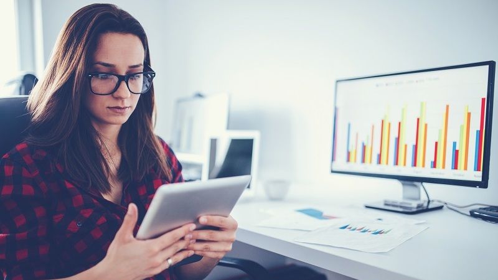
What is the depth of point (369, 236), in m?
0.90
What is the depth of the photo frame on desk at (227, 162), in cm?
162.7
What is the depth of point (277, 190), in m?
1.45
